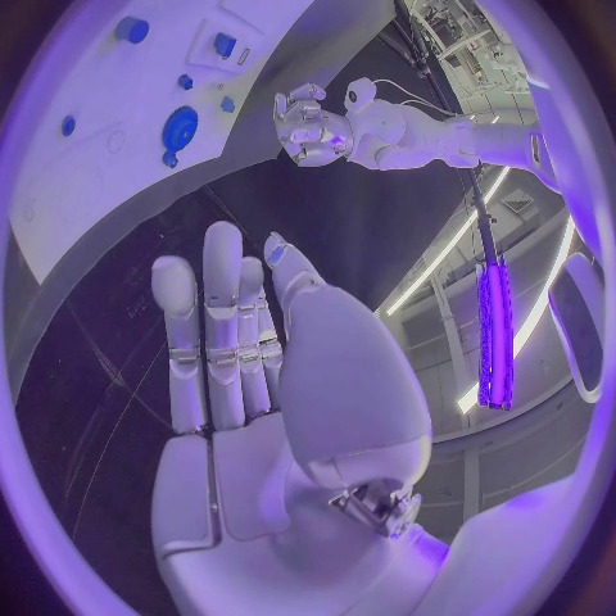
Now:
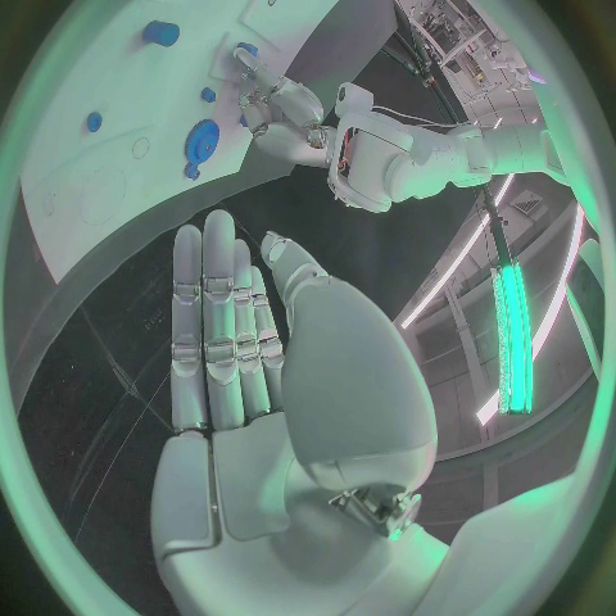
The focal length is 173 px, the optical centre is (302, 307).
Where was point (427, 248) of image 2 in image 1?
[415, 237]
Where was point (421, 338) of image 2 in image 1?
[406, 325]
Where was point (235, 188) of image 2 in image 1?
[217, 172]
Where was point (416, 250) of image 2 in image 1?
[403, 239]
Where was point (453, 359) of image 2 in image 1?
[437, 348]
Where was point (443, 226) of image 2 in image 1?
[431, 217]
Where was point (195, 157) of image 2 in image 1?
[173, 144]
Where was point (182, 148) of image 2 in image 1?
[160, 137]
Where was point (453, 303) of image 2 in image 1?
[439, 293]
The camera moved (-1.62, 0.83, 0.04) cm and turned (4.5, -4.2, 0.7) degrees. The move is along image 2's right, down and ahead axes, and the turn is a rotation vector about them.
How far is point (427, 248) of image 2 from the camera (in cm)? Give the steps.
Same point in image 1: (415, 237)
Lens distortion: too large to triangulate
Estimated depth ~ 100.7 cm
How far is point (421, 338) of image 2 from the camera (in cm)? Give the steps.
Same point in image 1: (406, 325)
Lens distortion: too large to triangulate
Estimated depth ~ 257.9 cm
